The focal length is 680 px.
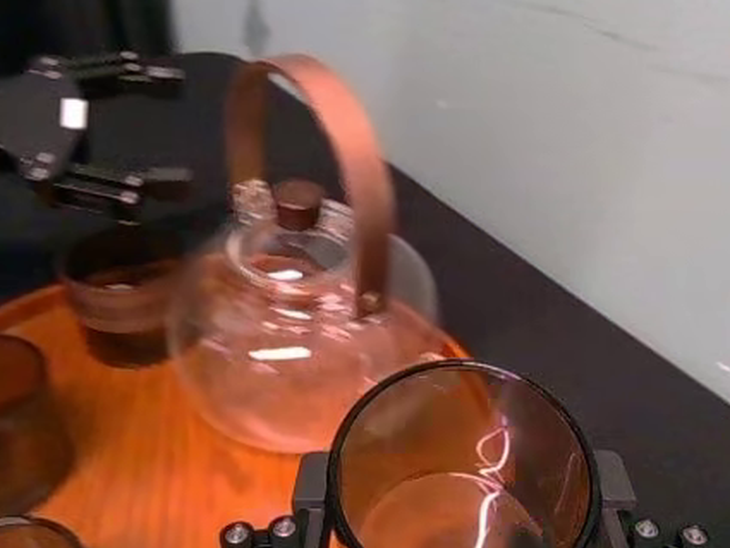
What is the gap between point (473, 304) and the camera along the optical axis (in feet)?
1.507

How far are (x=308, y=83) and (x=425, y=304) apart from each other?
0.417ft

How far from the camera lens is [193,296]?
0.346 metres

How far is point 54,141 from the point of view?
357 millimetres

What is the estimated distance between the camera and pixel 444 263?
49.8cm

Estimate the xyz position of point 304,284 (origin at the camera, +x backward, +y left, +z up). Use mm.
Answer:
(-316, 27, -5)

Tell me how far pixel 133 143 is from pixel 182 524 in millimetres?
431

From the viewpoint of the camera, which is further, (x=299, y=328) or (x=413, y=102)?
(x=413, y=102)

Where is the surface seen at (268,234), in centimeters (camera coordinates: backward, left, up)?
(-33.4, 4.6, 1.9)

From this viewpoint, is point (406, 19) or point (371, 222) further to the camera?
point (406, 19)

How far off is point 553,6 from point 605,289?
191 mm

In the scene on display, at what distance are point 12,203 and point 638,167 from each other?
0.468 m

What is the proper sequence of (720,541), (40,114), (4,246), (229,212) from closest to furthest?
(720,541)
(40,114)
(4,246)
(229,212)

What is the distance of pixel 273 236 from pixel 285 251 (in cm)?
1.1

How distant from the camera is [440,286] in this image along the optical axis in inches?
18.73

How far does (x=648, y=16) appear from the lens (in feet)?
1.202

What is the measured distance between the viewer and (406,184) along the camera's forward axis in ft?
1.968

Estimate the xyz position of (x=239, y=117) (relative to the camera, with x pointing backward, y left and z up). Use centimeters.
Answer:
(-34.9, 6.2, 7.9)

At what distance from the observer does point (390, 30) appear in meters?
0.582

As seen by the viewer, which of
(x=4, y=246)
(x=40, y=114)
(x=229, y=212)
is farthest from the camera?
(x=229, y=212)

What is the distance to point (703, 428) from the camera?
36.7cm

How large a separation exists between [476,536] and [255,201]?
0.226 meters

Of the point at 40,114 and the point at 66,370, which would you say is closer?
the point at 40,114
